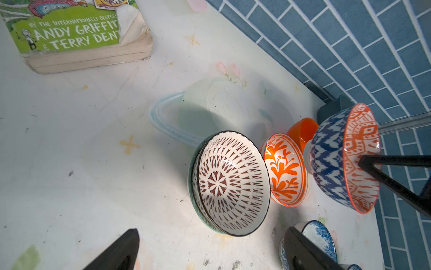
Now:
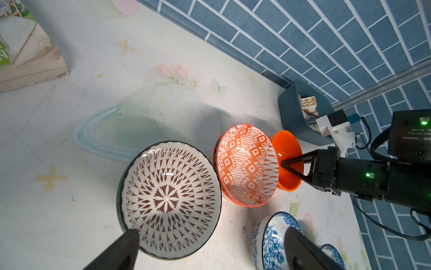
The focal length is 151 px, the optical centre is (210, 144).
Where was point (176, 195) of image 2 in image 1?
[224, 182]
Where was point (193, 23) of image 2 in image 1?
[249, 25]
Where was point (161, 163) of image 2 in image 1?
[218, 150]
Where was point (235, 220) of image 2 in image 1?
[267, 219]
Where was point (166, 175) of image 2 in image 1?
[219, 162]
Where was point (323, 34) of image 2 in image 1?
[380, 52]
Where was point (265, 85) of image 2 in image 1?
[306, 95]
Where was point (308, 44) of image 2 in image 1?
[361, 61]
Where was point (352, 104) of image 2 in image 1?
[394, 130]
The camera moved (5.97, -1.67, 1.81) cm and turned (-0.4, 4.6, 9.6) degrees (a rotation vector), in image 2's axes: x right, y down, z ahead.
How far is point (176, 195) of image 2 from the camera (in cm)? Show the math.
Same point in image 1: (224, 182)
Lens distortion: small
Without the rotation = (224, 182) rotated by (0.4, -4.6, -9.6) degrees = (218, 179)
Shift in x = 218 − 176 = 42 px
Pixels from centre = 218 − 210 = 8 px
Depth = (focal length × move right − pixels from centre × move ahead) ÷ shift = (151 × 5.97 − 8 × 1.81) ÷ 42 = (901.47 − 14.48) ÷ 42 = 886.99 ÷ 42 = 21.1 cm
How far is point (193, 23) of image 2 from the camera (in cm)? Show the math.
Same point in image 1: (249, 25)
Lens distortion: small, but non-square pixels can throw off triangulation
Depth ≈ 35.8 cm
